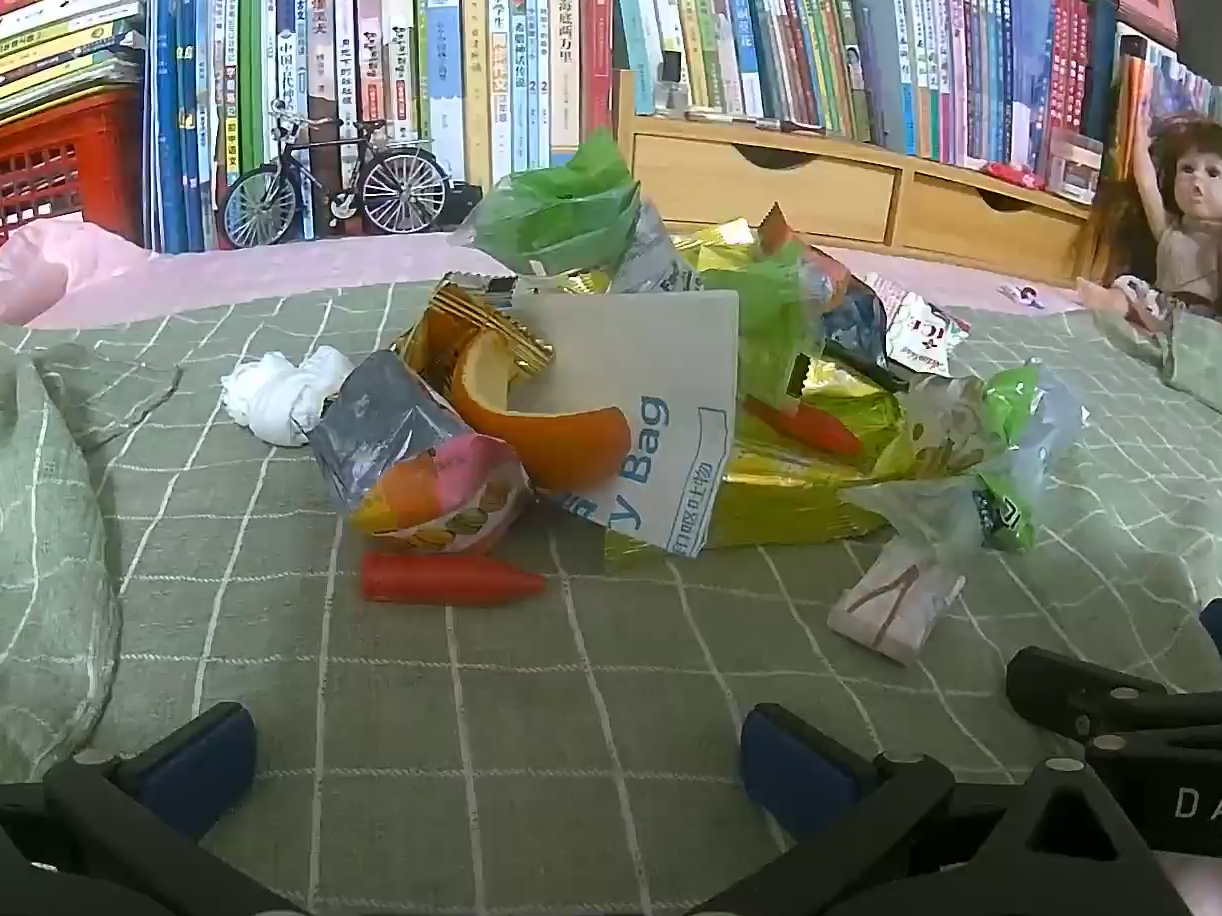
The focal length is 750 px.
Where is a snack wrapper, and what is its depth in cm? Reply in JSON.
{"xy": [405, 464], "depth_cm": 16.8}
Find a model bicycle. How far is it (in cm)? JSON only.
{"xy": [399, 186], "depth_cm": 50.8}
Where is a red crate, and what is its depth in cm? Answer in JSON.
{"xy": [66, 159], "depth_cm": 42.0}
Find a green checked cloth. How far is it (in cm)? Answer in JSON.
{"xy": [544, 753], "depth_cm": 15.0}
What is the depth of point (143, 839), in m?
0.069
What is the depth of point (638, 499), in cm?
17.5
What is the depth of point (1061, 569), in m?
0.196
